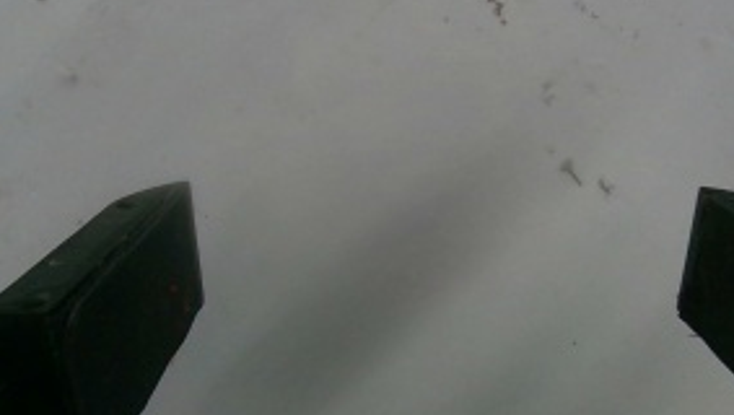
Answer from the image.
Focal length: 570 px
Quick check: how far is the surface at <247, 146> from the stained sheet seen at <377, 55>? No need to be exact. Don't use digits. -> thirty-nine millimetres
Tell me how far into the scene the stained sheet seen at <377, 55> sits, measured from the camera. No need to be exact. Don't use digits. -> one hundred thirty-seven millimetres
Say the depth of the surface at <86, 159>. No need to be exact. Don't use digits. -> one hundred thirty-two millimetres
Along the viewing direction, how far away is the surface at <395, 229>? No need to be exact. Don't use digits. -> one hundred forty-six millimetres
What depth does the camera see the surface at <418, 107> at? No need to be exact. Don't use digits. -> one hundred forty-one millimetres
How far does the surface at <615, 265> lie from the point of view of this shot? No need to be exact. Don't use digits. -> one hundred fifty-seven millimetres
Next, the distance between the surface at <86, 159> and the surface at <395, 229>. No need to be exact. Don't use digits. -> seventy-six millimetres
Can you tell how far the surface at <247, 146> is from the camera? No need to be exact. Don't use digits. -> one hundred thirty-seven millimetres
